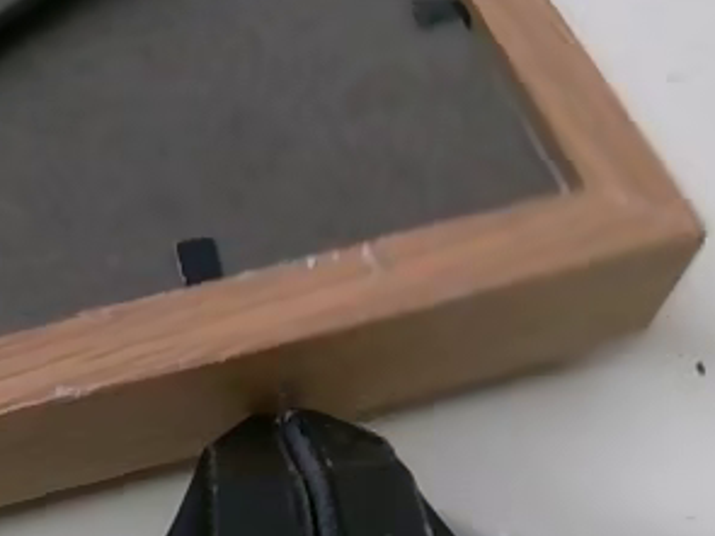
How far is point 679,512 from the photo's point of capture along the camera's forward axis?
107 millimetres

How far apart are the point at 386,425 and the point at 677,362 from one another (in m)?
0.038

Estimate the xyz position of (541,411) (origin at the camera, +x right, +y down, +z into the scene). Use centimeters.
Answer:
(2.0, 1.6, 11.0)

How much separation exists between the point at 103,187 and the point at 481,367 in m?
0.045

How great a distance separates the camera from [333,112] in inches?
4.47

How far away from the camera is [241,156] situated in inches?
4.30

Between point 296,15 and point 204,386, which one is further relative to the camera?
point 296,15

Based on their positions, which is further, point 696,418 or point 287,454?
point 696,418

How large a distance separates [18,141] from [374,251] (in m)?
0.046

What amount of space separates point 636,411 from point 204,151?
0.057m

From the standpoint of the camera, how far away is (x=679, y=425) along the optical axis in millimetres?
113

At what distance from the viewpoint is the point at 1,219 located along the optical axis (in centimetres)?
10.1

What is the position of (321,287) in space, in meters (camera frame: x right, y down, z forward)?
(-0.004, 0.002, 0.091)

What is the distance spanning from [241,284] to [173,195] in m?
0.020

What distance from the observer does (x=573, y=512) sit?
105 mm

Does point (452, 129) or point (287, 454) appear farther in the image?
point (452, 129)

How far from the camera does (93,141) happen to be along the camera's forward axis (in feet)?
0.360

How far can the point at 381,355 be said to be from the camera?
0.093 metres

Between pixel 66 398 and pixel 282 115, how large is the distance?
1.79 inches

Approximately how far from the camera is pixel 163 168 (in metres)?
0.107

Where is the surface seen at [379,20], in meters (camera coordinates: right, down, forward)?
(0.002, -0.030, 0.122)
